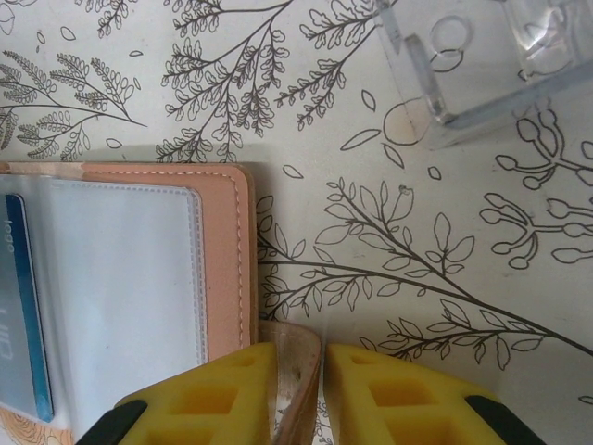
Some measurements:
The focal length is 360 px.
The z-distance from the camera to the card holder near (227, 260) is 3.5 inches.
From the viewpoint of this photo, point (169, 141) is 4.0 inches away.
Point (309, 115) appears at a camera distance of 3.3 inches.
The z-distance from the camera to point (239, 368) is 3.0 inches.
